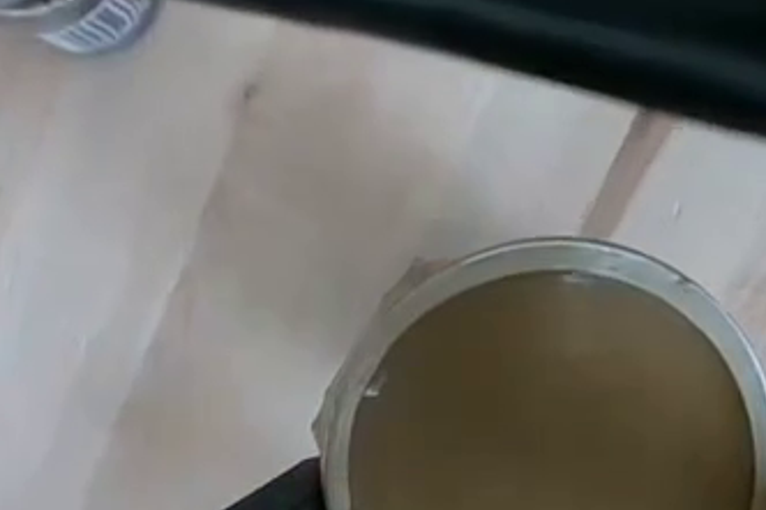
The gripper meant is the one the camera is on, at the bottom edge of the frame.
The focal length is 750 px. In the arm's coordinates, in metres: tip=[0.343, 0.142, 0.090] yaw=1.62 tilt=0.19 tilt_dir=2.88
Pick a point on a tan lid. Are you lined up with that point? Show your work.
Tan lid: pixel (543, 462)
Where the gripper would land: (546, 490)
Gap right in the image ≈ -0.003 m
Gap up in the image ≈ 0.008 m
Image right, in the arm's axes = (cos(yaw), sin(yaw)) = (cos(1.62), sin(1.62)) = (-0.049, 0.999)
Image up, in the arm's axes = (-sin(yaw), cos(yaw)) = (-0.999, -0.049)
Move = gap right * image right + gap up * image up = -0.003 * (-0.049, 0.999) + 0.008 * (-0.999, -0.049) = (-0.008, -0.003) m
Target = tip + move = (0.343, 0.142) + (-0.008, -0.003) = (0.335, 0.139) m
Length of the move = sqrt((-0.008)^2 + (-0.003)^2) = 0.009 m
Lined up (within 0.02 m)? 0.009 < 0.02, so yes
